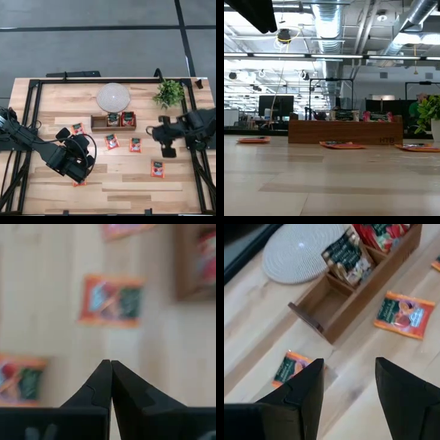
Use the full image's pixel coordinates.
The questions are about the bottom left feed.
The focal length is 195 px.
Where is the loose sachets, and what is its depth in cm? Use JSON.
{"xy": [112, 300], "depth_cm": 25.5}
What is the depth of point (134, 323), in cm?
25.5
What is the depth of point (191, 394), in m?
0.25
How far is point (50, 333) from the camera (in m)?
0.26
